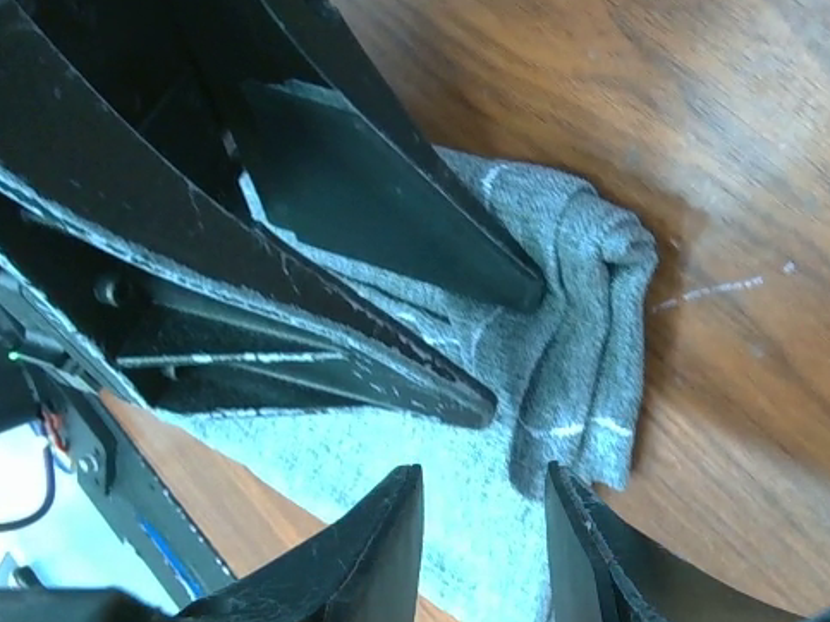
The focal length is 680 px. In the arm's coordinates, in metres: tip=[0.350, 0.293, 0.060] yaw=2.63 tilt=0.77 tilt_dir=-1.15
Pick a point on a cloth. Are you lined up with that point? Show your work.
Cloth: at (561, 368)
Going straight down, the gripper lands at: (556, 427)
Offset right in the image ~ -0.001 m
Offset up in the image ~ 0.014 m
Image right, in the arm's axes = (cos(yaw), sin(yaw)) = (cos(2.63), sin(2.63)) = (-0.872, 0.490)
Image up, in the arm's axes = (-sin(yaw), cos(yaw)) = (-0.490, -0.872)
Move = offset right * image right + offset up * image up = -0.001 * (-0.872, 0.490) + 0.014 * (-0.490, -0.872) = (-0.006, -0.013) m
New position = tip + move = (0.350, 0.293) + (-0.006, -0.013) = (0.344, 0.280) m
Distance to move = sqrt((-0.006)**2 + (-0.013)**2) = 0.014 m
Lined up (within 0.02 m)? 0.014 < 0.02, so yes
